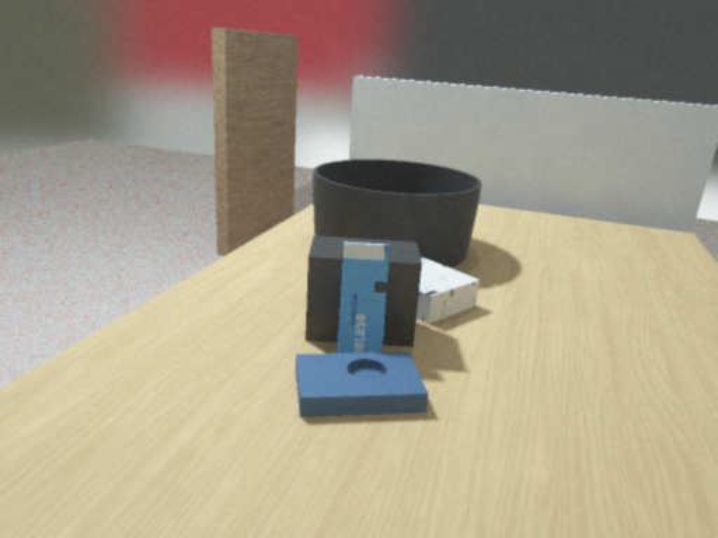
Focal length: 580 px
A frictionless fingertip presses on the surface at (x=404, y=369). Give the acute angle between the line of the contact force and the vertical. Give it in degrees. 0
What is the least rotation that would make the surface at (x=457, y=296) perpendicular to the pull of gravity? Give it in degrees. 89
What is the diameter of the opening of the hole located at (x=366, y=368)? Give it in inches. 1.3
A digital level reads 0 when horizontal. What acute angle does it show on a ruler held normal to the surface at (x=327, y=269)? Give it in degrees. 0
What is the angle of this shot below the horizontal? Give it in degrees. 21
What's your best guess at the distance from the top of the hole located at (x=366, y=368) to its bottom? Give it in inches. 0.3
